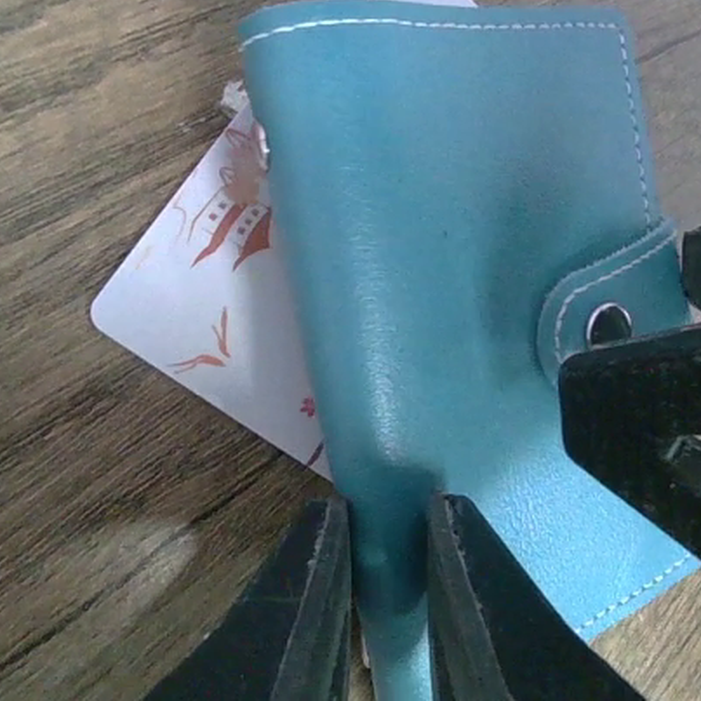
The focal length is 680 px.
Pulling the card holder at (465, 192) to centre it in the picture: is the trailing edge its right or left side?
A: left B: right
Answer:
B
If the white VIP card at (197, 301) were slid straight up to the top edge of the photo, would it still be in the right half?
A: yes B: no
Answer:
B
